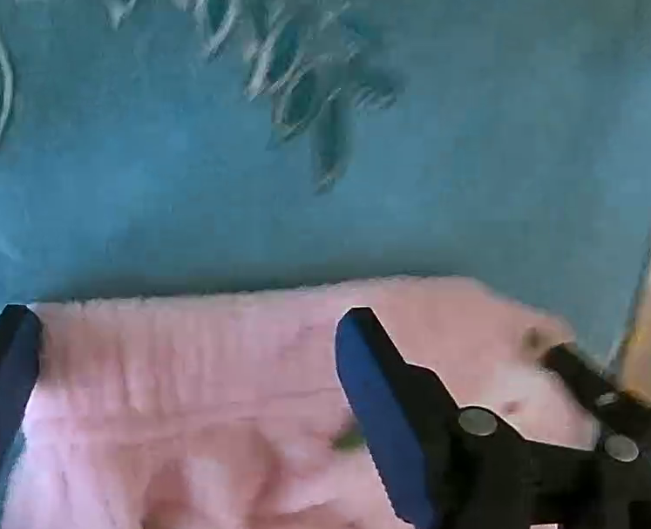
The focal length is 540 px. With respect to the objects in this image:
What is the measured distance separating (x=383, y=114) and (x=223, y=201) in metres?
0.061

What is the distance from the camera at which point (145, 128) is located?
122 millimetres

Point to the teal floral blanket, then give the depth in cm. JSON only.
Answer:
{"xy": [99, 118], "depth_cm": 11.5}

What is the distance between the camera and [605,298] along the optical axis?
0.326 metres

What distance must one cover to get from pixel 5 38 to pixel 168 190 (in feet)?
0.183

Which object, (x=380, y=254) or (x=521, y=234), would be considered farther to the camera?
(x=521, y=234)

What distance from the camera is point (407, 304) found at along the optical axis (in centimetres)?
16.8

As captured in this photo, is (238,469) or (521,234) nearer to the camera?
(238,469)

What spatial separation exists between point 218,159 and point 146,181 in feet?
0.067

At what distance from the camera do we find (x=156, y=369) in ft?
0.406

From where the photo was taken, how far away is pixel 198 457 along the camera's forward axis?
0.130 m

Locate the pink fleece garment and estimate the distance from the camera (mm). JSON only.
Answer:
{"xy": [231, 458], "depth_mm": 134}

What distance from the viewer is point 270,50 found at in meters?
0.137

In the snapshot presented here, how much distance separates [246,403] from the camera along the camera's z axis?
13.6cm

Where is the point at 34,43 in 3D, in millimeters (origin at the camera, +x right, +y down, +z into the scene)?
(-64, -49, 100)

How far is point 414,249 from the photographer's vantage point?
0.631 ft

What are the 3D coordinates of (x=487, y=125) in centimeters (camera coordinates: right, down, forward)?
(6.6, -5.2, 20.2)

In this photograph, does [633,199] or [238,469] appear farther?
[633,199]

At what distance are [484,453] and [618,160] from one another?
0.276 metres
